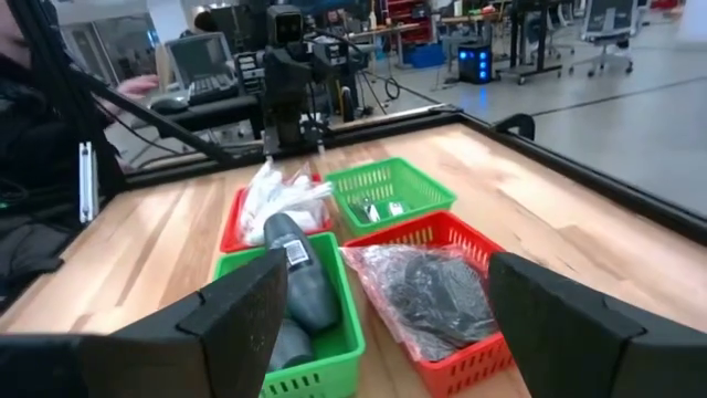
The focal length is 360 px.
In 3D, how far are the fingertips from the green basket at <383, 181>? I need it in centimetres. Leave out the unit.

40

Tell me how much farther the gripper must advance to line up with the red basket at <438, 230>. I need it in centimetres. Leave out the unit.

23

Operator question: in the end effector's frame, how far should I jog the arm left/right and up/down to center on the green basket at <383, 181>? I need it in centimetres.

right by 3 / down by 10

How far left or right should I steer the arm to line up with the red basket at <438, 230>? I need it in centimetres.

right by 7

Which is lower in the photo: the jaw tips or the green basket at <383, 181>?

the jaw tips

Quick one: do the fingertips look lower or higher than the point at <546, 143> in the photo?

lower

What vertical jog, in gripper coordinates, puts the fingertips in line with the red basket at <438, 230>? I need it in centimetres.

down by 10

